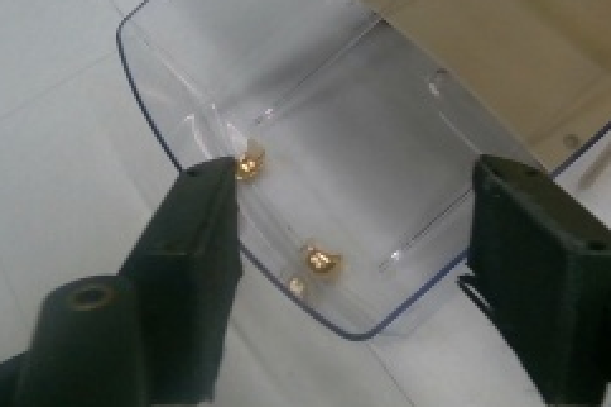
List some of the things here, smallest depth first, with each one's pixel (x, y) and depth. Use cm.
gold metal bell: [319, 261]; 18.8 cm
gold metal bell: [251, 160]; 20.9 cm

